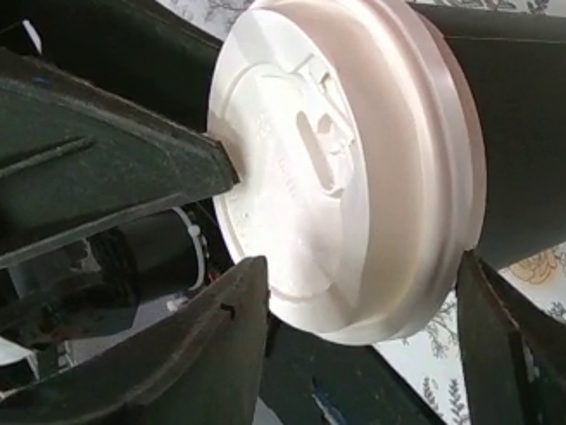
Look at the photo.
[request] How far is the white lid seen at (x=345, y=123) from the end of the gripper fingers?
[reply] 3 centimeters
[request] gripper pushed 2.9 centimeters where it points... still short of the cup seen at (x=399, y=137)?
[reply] no
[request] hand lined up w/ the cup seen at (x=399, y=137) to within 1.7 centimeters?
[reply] no
